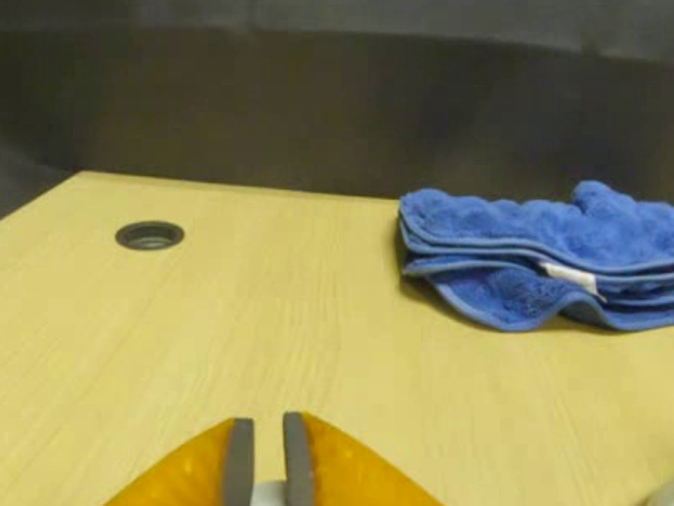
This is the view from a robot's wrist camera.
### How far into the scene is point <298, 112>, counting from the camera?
0.483 m.

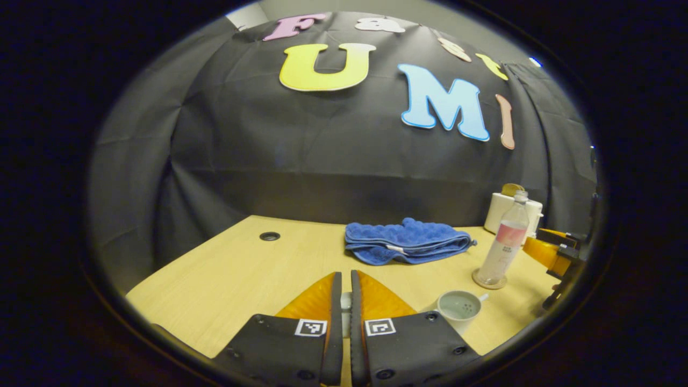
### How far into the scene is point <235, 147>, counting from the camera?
0.458 m.

